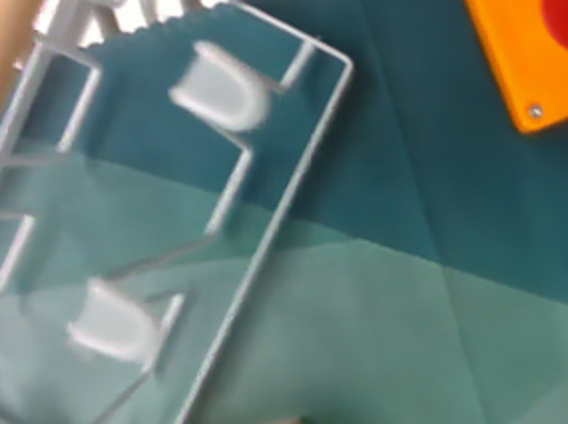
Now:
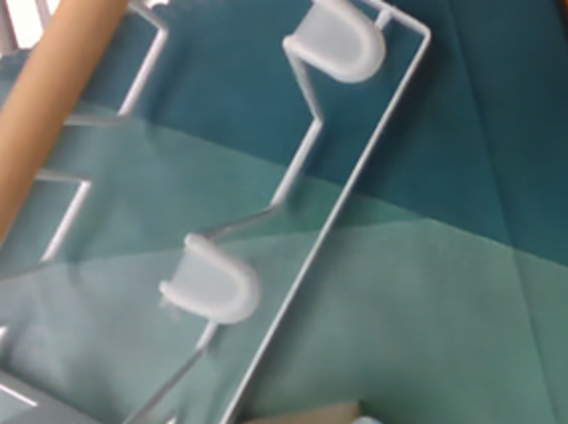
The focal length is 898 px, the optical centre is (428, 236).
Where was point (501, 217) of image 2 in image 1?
[428, 236]
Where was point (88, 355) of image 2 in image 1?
[41, 381]
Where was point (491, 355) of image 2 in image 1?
[424, 367]
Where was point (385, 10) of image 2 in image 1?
[307, 43]
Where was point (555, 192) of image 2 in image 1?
[479, 209]
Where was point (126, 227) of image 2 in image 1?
[71, 258]
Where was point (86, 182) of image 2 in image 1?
[30, 217]
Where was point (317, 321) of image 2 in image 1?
[257, 341]
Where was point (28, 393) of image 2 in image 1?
out of view
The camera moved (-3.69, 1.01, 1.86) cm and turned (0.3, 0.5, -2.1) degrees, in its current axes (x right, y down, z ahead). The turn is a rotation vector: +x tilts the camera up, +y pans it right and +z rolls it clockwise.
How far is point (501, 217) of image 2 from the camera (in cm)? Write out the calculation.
In image 1: (428, 236)
Lens distortion: small
Corrected for the turn = (428, 236) rotated by (-0.3, -0.5, 2.1) degrees = (420, 241)
Parallax in x = 420 - 501 = -81 px
Pixels from centre = 420 - 428 = -8 px
Depth = (focal length × move right - pixels from centre × move ahead) / parallax = (898 × (-3.69) - (-8) × 1.86) / (-81) = (-3313.62 - (-14.88)) / (-81) = -3298.74 / (-81) = 40.7 cm
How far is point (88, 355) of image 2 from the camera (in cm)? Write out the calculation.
In image 1: (41, 381)
Lens distortion: small
Corrected for the turn = (41, 381) rotated by (-0.3, -0.5, 2.1) degrees = (26, 372)
Parallax in x = 26 - 88 = -62 px
Pixels from centre = 26 - 428 = -402 px
Depth = (focal length × move right - pixels from centre × move ahead) / parallax = (898 × (-3.69) - (-402) × 1.86) / (-62) = (-3313.62 - (-747.72)) / (-62) = -2565.9 / (-62) = 41.4 cm
